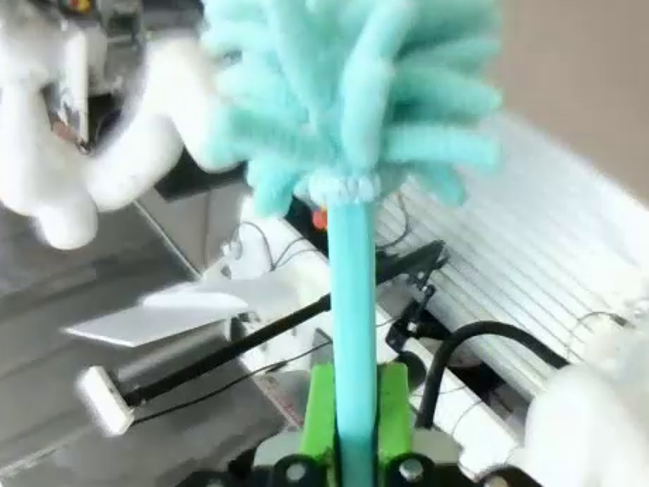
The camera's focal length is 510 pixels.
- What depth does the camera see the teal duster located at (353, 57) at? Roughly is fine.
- 9 cm.
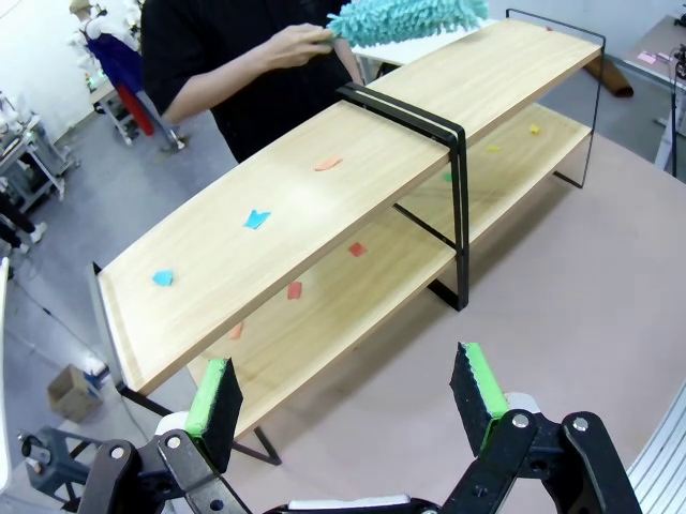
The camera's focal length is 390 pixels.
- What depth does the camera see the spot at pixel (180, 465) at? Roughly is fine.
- 8 cm.
